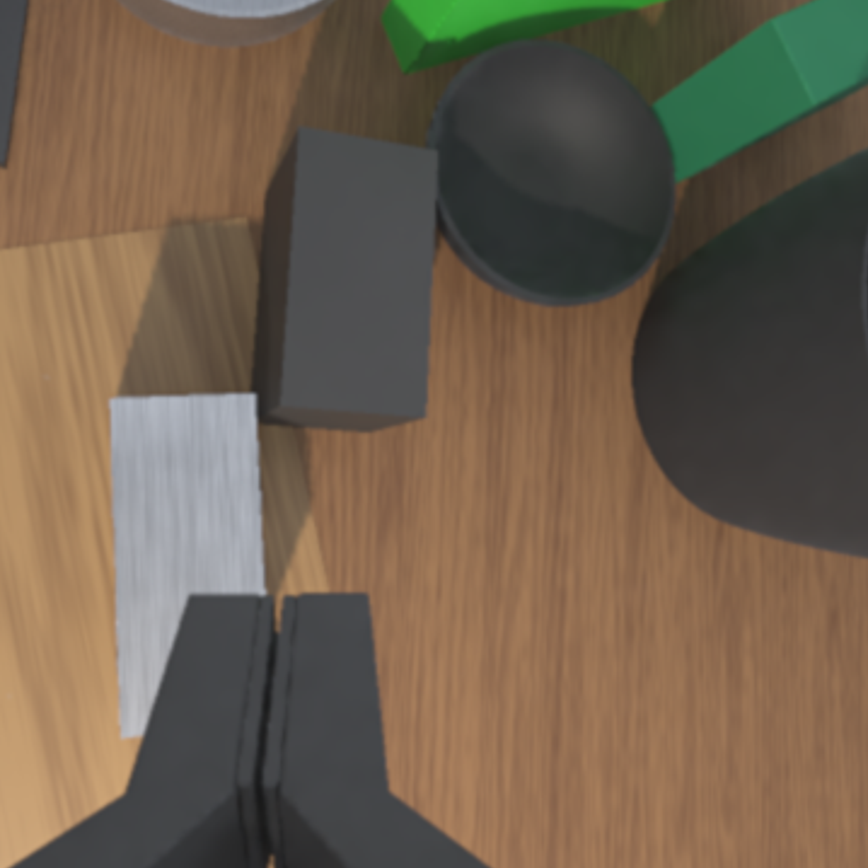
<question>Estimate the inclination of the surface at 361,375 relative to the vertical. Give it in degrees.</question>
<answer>90</answer>
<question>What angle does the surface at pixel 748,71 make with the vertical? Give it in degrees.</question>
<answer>0</answer>
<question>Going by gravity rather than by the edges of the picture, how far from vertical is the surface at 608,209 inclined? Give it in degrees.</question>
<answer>46</answer>
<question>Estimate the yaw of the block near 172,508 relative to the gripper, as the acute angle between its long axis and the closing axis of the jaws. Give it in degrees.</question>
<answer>86</answer>
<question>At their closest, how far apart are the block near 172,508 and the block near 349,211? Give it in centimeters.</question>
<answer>0.6</answer>
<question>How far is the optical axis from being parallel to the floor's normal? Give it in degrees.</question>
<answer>21</answer>
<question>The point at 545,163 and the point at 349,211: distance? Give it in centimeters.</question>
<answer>15.3</answer>
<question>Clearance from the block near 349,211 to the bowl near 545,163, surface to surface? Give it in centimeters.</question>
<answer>1.0</answer>
